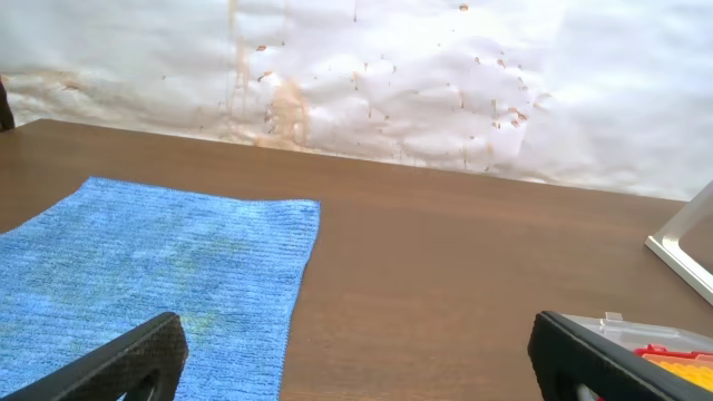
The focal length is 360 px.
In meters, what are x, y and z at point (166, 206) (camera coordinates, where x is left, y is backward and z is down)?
(0.218, -0.430, 0.006)

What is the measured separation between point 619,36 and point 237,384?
0.66 meters

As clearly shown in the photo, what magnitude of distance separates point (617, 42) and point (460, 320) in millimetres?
495

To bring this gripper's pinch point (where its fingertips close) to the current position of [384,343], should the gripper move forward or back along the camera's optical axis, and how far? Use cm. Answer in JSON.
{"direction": "forward", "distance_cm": 20.5}

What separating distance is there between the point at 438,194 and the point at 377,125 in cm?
15.6

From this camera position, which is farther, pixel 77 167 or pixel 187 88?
pixel 187 88

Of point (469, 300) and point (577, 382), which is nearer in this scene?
point (577, 382)

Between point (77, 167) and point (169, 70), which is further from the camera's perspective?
point (169, 70)

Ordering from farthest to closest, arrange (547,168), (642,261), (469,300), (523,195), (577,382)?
(547,168)
(523,195)
(642,261)
(469,300)
(577,382)

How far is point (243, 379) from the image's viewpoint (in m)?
0.26

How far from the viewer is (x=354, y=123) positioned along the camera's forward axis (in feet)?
1.97

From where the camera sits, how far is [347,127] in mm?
606

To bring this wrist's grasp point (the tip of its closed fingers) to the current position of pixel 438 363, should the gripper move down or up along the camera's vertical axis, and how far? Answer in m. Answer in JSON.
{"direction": "down", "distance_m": 0.095}

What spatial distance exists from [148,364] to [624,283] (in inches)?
19.25

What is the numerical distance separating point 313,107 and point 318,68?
0.06m

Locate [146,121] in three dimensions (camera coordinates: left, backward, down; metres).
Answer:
(0.350, -0.620, -0.138)

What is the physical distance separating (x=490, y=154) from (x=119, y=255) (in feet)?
1.81

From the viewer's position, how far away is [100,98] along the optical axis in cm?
60.7

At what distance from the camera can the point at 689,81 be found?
1.803 ft

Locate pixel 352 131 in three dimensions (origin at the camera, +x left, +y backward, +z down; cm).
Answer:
(-0.5, -60.9, -11.8)

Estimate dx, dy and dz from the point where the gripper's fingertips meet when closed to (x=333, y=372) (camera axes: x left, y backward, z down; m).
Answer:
(0.012, -0.177, 0.094)

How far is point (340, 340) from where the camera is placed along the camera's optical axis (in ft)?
0.98

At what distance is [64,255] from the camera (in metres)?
0.34

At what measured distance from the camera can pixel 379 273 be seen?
0.38m

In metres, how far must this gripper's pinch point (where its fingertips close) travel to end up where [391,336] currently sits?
0.23

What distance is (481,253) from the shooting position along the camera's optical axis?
42.8cm

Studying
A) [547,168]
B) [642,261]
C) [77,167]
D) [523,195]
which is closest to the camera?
[642,261]
